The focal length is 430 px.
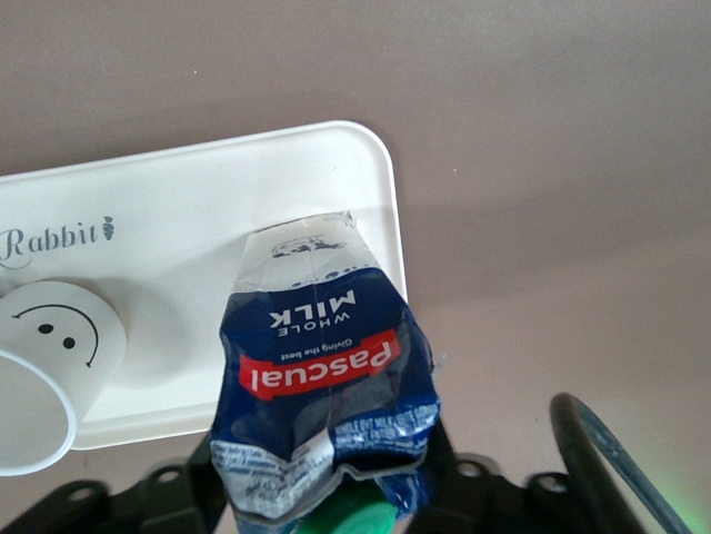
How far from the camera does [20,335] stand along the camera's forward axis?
0.812ft

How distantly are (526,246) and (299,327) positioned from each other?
0.722 ft

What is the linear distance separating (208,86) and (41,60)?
0.095m

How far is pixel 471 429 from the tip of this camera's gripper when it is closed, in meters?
0.269

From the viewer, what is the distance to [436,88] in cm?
27.2

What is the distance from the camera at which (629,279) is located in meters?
0.338

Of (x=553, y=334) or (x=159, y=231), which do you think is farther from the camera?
(x=553, y=334)

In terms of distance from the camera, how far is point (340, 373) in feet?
0.456

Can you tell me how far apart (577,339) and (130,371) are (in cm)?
36.2

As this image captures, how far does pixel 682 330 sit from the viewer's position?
36.2 cm

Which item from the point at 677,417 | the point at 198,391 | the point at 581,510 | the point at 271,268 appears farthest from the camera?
the point at 677,417

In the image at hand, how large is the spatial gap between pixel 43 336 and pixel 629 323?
0.426 meters

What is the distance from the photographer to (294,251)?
227mm

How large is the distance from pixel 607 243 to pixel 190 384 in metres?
0.342

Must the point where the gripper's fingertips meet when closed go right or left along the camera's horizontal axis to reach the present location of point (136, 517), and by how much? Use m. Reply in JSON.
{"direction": "left", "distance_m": 0.042}

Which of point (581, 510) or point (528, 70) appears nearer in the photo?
point (581, 510)

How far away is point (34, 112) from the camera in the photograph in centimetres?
26.1

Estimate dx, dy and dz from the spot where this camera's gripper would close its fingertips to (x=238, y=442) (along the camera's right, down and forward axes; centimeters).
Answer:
(-2.3, -1.1, -4.4)

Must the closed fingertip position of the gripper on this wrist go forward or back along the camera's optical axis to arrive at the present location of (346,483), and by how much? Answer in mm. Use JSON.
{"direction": "back", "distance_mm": 34}

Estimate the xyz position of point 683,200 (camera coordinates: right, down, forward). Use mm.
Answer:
(240, -50, 314)

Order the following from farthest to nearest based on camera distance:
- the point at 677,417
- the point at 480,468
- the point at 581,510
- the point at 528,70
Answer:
1. the point at 677,417
2. the point at 528,70
3. the point at 480,468
4. the point at 581,510

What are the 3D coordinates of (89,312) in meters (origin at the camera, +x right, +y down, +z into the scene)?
(-0.183, 0.029, 0.291)

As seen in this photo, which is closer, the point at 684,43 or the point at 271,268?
the point at 271,268

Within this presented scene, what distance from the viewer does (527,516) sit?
0.100m

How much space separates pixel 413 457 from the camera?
12.6 centimetres

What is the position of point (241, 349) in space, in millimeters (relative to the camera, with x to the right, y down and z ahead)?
(-42, 29, 154)

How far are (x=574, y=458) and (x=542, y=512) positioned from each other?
0.048 ft
